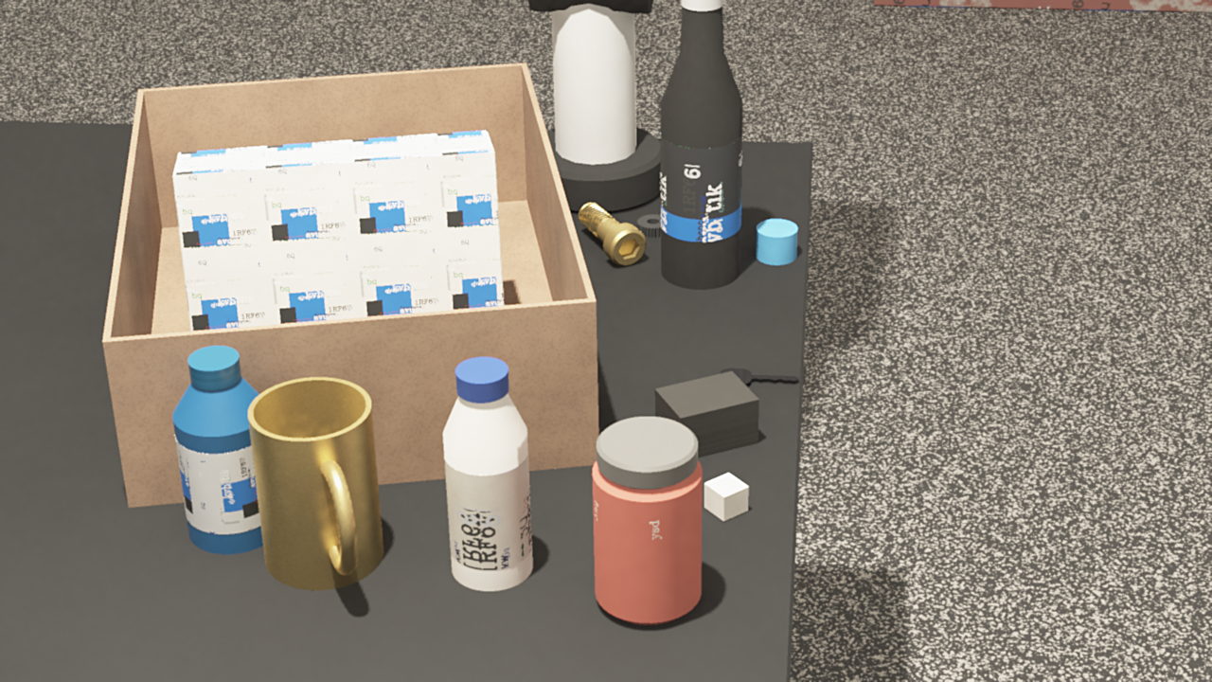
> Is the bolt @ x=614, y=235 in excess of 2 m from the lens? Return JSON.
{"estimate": false}
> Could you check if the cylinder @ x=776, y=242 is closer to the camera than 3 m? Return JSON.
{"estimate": true}
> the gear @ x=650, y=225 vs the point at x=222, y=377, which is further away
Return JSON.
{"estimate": "gear @ x=650, y=225"}
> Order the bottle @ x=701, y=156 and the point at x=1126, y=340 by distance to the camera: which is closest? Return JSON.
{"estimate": "bottle @ x=701, y=156"}
